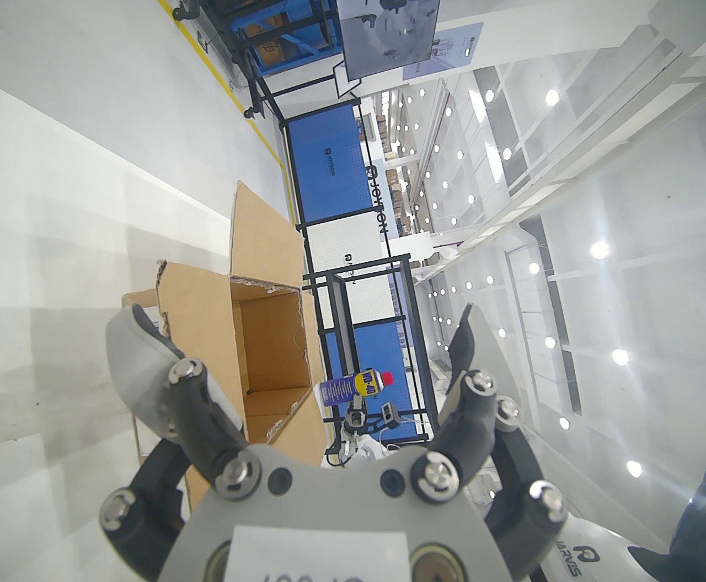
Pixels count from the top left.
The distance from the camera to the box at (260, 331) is 0.62 m.
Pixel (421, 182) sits 5.79 m from the camera.
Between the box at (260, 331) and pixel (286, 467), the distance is 0.59 m.
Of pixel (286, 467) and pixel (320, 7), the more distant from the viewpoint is pixel (320, 7).
